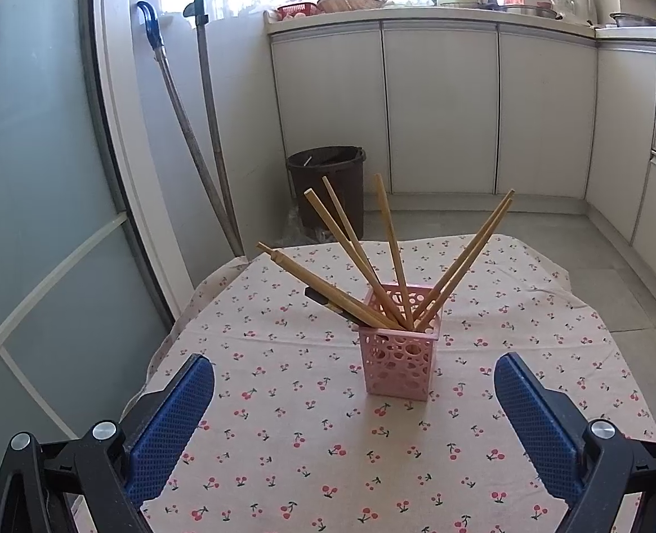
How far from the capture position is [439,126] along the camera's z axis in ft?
3.632

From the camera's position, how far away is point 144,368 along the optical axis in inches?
17.83

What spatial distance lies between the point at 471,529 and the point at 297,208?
40.94 inches

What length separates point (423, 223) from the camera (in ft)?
4.074

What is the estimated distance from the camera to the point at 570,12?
36.91 inches

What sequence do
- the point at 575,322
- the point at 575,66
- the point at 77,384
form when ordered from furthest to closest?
the point at 575,66
the point at 575,322
the point at 77,384

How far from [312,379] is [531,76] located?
46.75 inches

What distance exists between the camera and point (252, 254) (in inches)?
41.42

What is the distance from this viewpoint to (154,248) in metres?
0.468

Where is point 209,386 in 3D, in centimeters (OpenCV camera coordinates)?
(-3.9, 3.9, 10.5)

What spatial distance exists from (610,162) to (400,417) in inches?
45.77

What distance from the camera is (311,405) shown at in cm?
35.3

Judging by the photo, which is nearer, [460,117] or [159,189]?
[159,189]

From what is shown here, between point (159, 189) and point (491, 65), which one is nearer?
point (159, 189)

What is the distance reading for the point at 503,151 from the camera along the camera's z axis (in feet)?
3.595

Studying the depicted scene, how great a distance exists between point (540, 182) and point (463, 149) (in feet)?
1.123

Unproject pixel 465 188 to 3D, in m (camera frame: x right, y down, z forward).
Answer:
(0.515, -0.294, 1.217)

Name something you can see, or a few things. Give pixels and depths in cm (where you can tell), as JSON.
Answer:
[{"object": "pink perforated holder", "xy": [398, 364], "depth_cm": 31.7}, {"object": "cherry-print cloth", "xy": [356, 486], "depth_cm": 26.7}, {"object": "dark bin", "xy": [333, 173]}]
